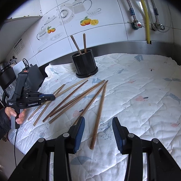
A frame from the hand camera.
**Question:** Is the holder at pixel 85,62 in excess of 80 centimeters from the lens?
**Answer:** No

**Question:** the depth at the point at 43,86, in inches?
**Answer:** ~18.9 inches

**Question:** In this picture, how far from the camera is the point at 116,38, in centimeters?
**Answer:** ~38.8 centimeters

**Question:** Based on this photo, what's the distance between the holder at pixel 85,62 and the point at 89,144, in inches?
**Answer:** ~12.2 inches

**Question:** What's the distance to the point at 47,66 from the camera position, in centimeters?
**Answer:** ~52.4 centimeters

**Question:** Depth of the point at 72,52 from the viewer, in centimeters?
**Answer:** ~49.0 centimeters

